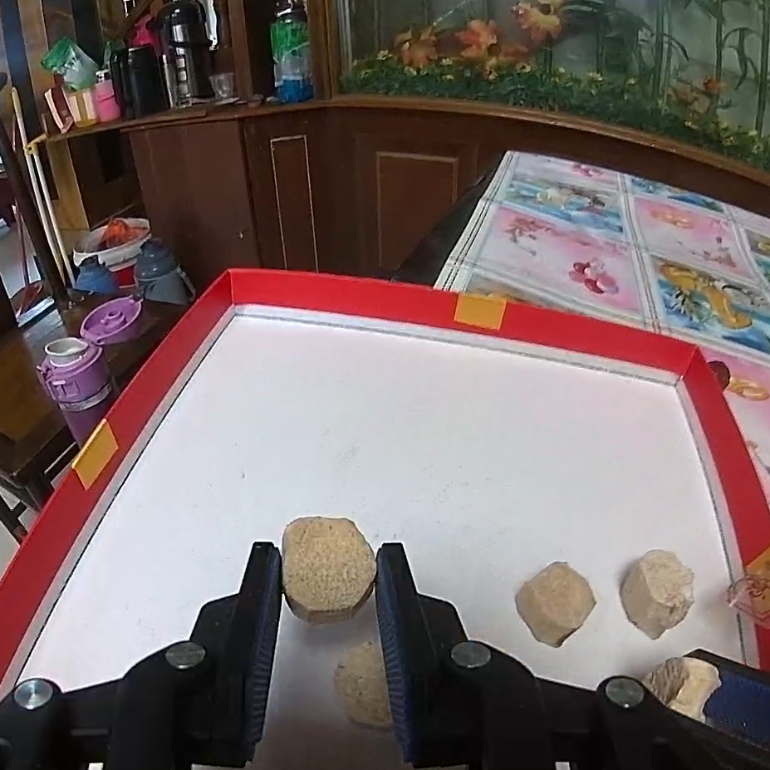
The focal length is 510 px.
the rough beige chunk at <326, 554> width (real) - 2 centimeters
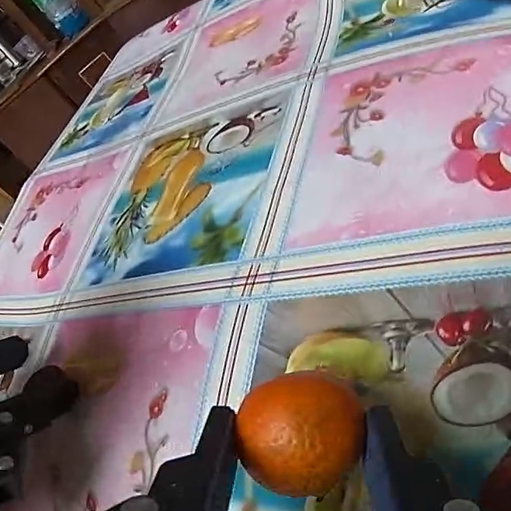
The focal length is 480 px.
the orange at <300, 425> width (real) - 3 centimeters
